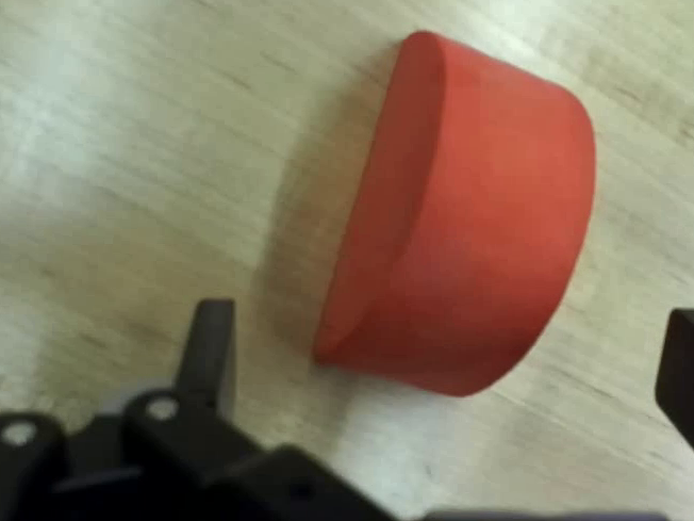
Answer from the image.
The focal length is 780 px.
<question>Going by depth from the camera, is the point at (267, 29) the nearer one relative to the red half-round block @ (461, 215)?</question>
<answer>No</answer>
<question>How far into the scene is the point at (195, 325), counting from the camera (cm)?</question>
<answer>Close to 13.8 cm.</answer>
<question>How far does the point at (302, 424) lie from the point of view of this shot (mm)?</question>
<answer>Roughly 189 mm.</answer>
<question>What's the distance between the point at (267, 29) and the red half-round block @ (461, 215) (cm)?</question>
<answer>They're about 7.1 cm apart.</answer>
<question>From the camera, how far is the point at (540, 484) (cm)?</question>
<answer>Roughly 21.0 cm.</answer>
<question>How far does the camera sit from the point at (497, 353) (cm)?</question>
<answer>The depth is 16.4 cm.</answer>
